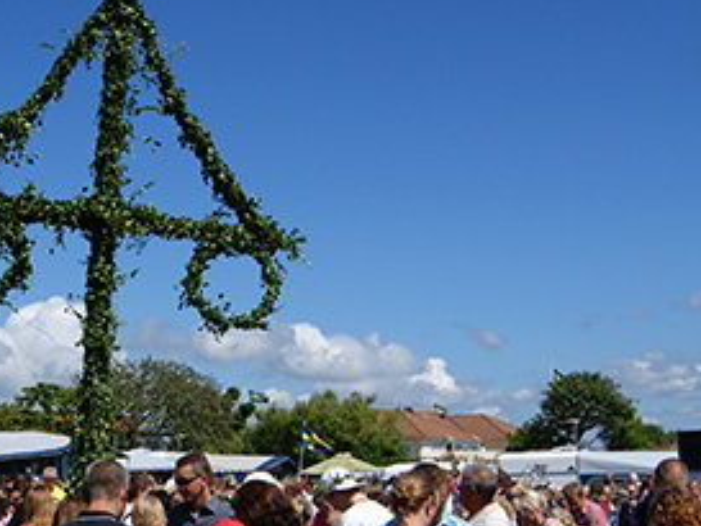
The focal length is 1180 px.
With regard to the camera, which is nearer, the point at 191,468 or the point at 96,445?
the point at 191,468

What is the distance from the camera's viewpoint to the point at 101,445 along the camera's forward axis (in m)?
13.2

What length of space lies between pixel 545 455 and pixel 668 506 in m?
26.7

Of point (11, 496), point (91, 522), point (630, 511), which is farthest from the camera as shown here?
point (11, 496)

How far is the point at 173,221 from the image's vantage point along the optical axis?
13698 mm

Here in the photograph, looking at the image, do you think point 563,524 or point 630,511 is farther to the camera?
point 630,511

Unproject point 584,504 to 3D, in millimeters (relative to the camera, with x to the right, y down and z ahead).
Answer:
(2148, 2252, 11471)

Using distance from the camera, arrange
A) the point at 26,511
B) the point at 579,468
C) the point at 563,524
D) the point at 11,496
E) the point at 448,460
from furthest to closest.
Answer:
1. the point at 448,460
2. the point at 579,468
3. the point at 11,496
4. the point at 563,524
5. the point at 26,511

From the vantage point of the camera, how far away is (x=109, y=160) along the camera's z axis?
13169mm

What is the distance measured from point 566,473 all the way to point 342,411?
155ft

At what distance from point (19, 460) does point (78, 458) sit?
53.5ft

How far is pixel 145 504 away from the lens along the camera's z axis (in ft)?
20.1

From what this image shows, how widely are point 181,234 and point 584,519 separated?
550 centimetres

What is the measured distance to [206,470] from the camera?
27.3 ft

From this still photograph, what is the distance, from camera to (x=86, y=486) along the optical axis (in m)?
5.42

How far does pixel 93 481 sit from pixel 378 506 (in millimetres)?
2769

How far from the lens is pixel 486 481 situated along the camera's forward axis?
7273mm

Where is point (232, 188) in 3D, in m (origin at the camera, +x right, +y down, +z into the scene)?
(-1.42, -0.90, 14.15)

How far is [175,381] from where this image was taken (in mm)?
65193

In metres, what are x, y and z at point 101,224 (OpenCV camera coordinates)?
(-2.81, -0.44, 13.11)

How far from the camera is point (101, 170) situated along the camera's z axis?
13166mm

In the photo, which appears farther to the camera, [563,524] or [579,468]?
[579,468]

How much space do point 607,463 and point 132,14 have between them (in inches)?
812
